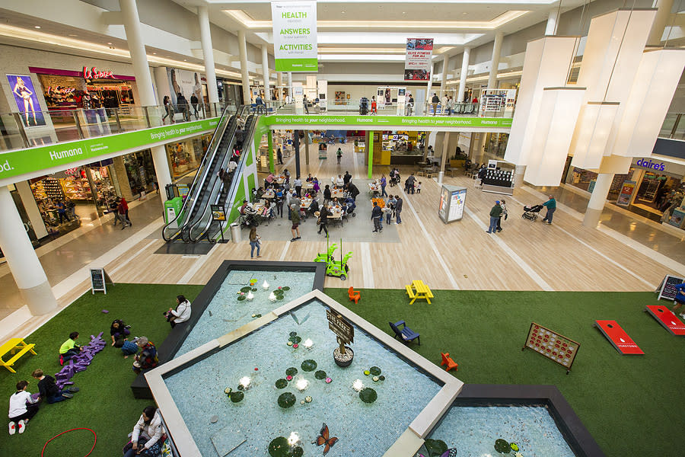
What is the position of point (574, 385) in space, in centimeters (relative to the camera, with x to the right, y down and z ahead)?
(451, 306, 617)

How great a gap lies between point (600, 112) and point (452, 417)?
504 cm

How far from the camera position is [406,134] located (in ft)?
101

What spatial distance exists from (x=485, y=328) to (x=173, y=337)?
711 centimetres

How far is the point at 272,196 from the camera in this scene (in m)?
14.6

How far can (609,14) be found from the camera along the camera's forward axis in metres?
3.30

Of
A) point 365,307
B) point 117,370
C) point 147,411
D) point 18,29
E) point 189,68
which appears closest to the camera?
point 147,411

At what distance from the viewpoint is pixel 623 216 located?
47.9 ft

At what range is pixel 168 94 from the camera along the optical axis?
19.3m

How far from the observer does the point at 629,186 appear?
15344 millimetres

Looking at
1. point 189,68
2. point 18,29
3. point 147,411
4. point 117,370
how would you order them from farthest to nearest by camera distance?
point 189,68, point 18,29, point 117,370, point 147,411

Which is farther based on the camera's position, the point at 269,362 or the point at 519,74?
the point at 519,74

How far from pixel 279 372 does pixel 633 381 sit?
6971 mm

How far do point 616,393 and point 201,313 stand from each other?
29.4ft

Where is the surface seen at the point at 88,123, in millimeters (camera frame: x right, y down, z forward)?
(-7182, -2961, 8969)

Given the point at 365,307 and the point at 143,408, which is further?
the point at 365,307

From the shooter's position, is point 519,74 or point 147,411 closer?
point 147,411

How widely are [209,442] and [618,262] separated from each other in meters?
12.7

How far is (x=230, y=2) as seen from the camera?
16094 millimetres

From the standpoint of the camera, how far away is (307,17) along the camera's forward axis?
1170 cm

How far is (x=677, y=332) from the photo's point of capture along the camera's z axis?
292 inches

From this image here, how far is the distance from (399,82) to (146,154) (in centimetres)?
3172

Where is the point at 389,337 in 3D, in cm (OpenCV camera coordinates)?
(99, 230, 672)
